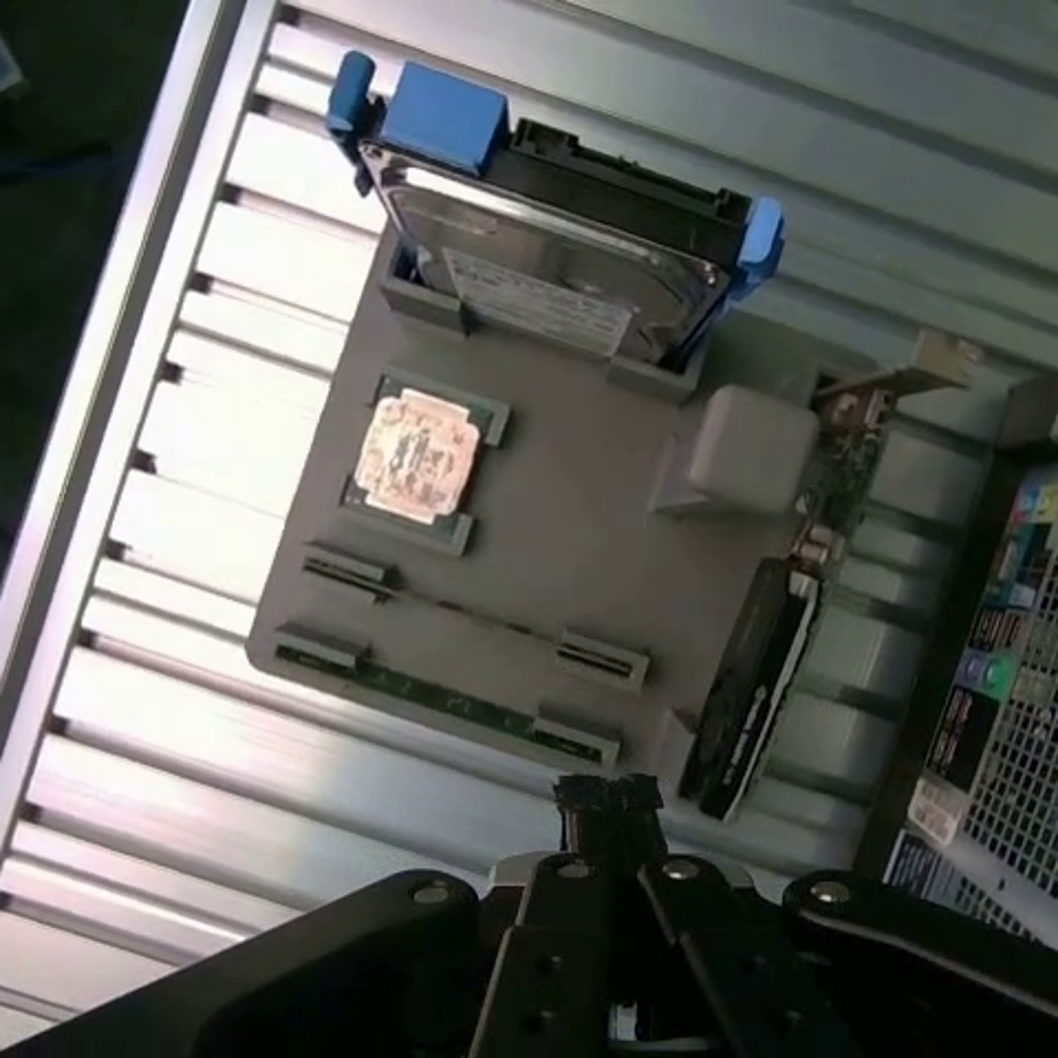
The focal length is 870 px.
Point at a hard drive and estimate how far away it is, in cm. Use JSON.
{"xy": [574, 247], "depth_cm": 22.6}
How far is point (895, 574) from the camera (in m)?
0.376
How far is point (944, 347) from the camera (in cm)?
24.5
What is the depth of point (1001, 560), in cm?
34.9
